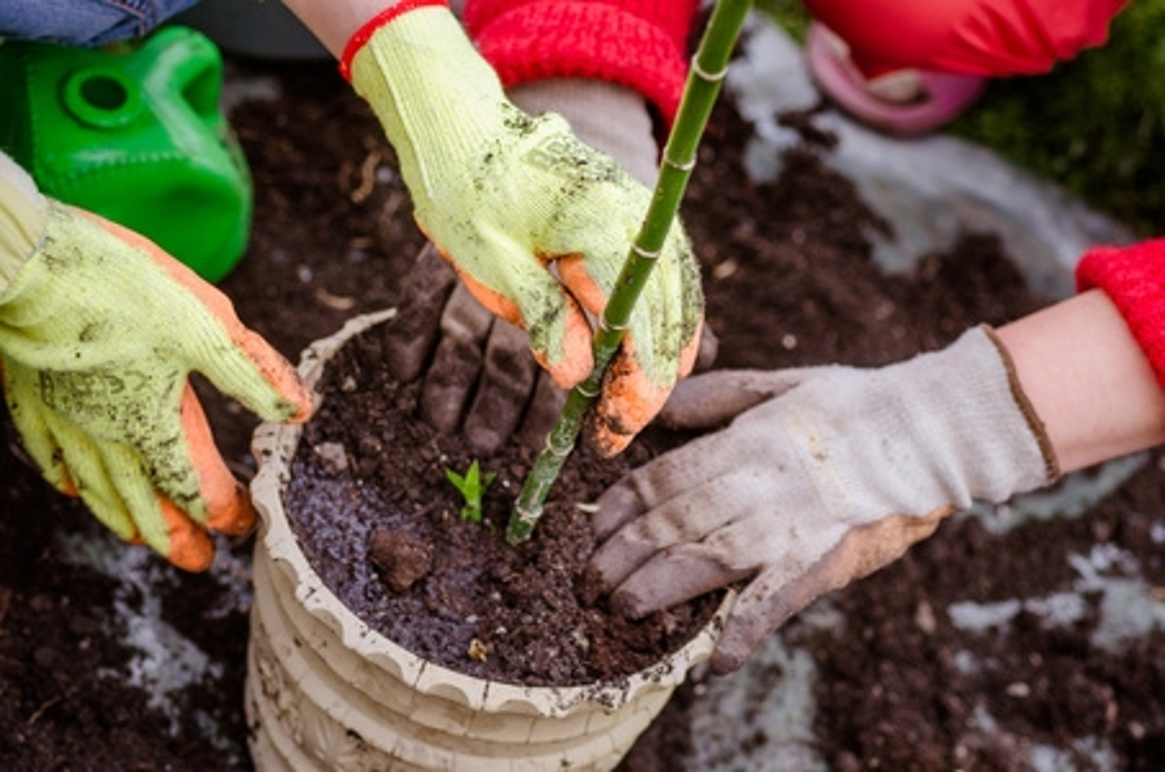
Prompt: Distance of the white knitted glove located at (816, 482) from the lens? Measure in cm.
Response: about 64.1 centimeters

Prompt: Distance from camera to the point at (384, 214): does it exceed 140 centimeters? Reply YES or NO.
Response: NO

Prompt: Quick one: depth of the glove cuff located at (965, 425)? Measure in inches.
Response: about 25.6 inches

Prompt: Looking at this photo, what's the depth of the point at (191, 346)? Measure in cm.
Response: about 57.3 centimeters

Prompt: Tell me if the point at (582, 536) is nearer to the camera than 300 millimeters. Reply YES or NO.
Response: NO

